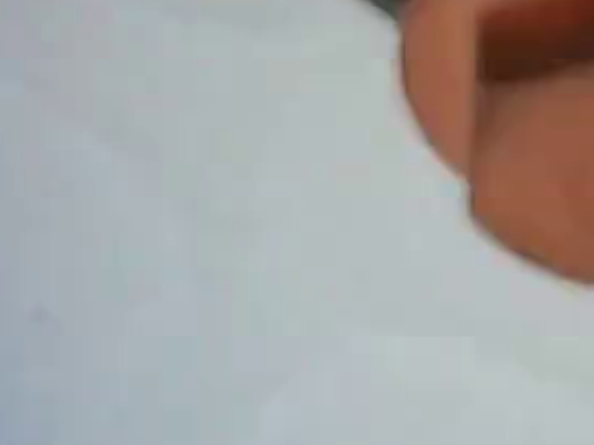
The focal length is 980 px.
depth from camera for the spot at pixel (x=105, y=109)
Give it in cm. 22.5 cm, roughly.
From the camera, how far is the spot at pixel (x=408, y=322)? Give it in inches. It's about 9.5 in away.
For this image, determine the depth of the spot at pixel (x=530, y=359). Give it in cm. I'd estimate 24.3 cm.
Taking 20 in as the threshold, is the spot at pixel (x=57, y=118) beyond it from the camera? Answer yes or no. no
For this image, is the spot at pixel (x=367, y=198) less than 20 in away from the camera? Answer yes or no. yes
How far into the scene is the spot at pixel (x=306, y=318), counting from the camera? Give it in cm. 24.2 cm or so.
